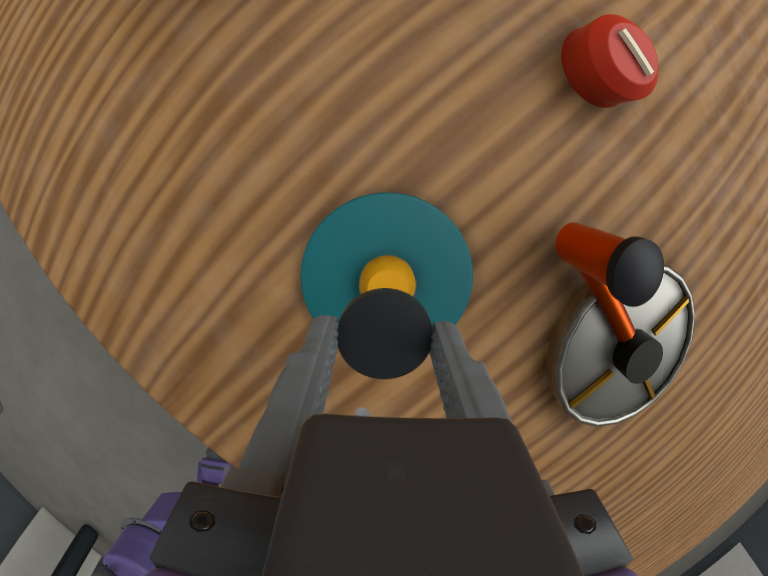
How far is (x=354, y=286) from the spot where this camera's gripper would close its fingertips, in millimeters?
104

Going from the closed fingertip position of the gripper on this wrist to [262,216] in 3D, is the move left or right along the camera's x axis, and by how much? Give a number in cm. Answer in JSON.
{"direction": "left", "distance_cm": 9.1}

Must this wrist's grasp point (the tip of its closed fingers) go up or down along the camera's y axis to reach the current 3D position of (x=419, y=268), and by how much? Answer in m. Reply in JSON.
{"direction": "up", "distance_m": 0.036}

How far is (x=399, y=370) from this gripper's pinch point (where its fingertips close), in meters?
0.02

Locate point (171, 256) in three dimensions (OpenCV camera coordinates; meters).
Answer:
(-0.177, -0.026, 0.265)

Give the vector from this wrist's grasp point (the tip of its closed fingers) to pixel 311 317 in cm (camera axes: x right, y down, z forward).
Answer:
(-5.8, 0.2, 11.6)

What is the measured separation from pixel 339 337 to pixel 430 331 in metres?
0.04

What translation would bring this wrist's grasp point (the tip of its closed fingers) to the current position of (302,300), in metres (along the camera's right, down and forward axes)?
(-0.064, -0.012, 0.111)

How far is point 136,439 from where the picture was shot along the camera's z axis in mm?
1369

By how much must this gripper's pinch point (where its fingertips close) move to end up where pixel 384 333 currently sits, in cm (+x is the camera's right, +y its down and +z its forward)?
(0.0, -0.1, -0.5)

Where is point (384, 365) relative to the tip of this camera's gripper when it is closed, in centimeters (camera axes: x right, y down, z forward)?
(0.0, 1.4, 0.0)

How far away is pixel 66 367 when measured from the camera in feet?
4.09

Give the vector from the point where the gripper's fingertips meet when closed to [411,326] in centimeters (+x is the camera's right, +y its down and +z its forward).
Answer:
(1.2, -0.5, -0.6)

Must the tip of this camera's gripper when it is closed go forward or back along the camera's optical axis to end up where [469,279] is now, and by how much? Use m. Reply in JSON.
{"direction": "forward", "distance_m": 0.099}

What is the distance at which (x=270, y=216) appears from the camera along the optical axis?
10.12 inches

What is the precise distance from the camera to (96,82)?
0.21 metres

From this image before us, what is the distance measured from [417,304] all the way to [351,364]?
0.04 metres

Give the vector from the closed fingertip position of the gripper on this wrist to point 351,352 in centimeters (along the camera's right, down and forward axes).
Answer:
(-1.5, 0.8, -0.3)

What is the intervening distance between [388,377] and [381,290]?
0.142 feet

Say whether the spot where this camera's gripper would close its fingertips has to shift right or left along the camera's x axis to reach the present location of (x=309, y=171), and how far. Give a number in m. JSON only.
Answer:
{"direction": "left", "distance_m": 0.054}
